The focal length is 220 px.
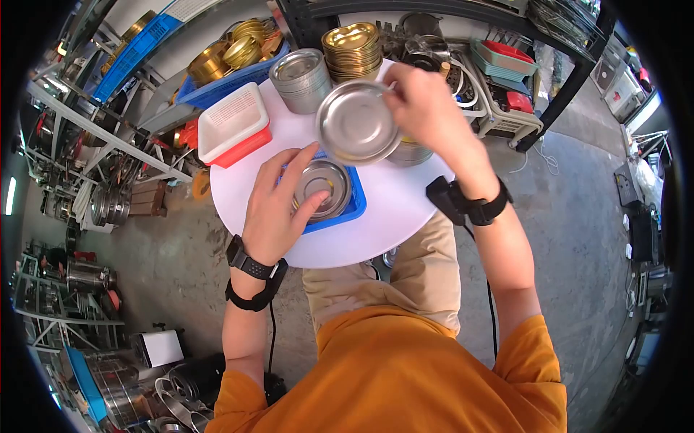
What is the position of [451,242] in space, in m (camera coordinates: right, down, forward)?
(0.287, 0.067, 0.523)

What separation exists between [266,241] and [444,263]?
0.399 meters

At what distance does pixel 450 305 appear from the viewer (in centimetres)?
44.7

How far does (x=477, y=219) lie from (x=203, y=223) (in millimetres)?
1644

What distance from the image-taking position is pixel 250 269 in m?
0.247

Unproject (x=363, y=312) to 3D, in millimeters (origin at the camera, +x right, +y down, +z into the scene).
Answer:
(55, 241, 518)

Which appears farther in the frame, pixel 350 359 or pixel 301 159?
pixel 350 359

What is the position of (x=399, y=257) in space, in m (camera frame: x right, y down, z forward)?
(0.167, 0.119, 0.619)

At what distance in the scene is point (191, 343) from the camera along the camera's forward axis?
1156 millimetres

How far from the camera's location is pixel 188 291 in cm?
125.7

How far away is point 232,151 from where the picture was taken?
418mm

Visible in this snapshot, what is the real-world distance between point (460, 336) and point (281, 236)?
3.680 feet

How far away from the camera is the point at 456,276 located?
46.4cm

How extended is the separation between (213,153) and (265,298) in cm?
31.4

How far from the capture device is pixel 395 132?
25.7cm

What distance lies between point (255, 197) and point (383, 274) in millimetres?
843

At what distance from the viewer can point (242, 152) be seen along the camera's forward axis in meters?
0.447

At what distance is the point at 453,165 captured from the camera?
18.9 cm

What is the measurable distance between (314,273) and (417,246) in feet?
0.920
